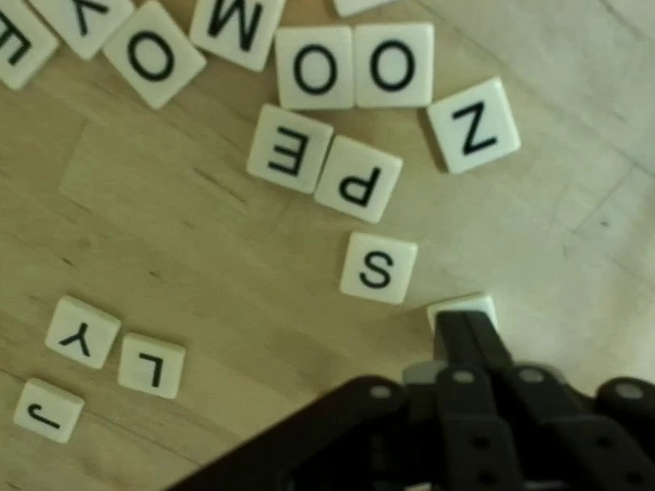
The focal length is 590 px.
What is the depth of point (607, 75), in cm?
14.3
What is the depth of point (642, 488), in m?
0.086
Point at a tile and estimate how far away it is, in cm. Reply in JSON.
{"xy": [472, 115], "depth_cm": 14.5}
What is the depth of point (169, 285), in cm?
17.5
